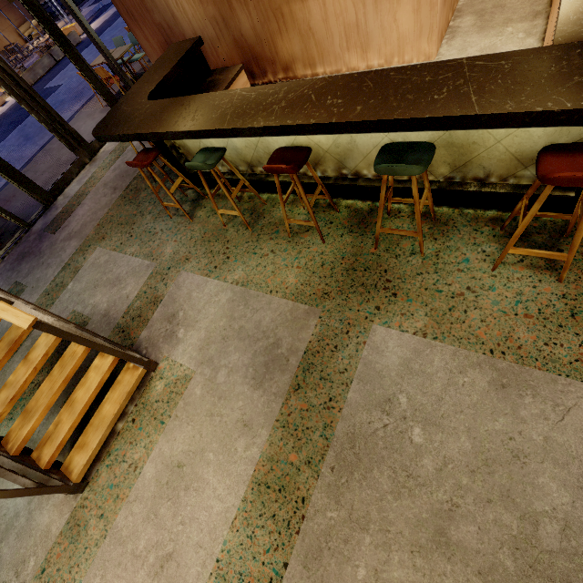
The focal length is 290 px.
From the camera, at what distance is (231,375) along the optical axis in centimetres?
279

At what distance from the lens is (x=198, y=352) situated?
305 centimetres

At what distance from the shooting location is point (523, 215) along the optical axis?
2.07 m

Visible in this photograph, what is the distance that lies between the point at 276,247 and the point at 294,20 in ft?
12.0

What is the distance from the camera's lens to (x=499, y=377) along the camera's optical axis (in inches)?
81.7

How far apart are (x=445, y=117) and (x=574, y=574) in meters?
2.65

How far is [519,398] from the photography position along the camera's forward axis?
6.50ft

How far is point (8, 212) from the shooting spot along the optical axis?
5.55 m

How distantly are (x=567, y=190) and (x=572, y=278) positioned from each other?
712mm

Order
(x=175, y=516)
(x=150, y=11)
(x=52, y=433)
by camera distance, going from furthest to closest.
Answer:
(x=150, y=11) > (x=52, y=433) > (x=175, y=516)

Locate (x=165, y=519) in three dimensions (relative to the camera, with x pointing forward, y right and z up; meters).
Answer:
(2.38, -1.03, -1.86)

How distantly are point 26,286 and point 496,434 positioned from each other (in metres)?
6.55

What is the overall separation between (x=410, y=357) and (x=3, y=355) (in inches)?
148

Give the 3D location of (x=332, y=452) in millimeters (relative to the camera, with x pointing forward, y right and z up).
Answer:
(2203, 313, -1215)

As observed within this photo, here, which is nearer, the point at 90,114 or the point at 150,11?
the point at 150,11

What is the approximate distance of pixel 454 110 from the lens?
1.79 metres

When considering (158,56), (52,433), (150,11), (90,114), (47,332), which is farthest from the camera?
(90,114)

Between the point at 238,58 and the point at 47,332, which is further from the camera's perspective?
the point at 238,58

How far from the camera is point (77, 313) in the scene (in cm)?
405

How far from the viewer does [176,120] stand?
3088mm

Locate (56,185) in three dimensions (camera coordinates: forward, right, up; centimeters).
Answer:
(610, -493, 222)

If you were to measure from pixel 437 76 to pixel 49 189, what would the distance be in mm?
7252

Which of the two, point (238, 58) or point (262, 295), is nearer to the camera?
point (262, 295)
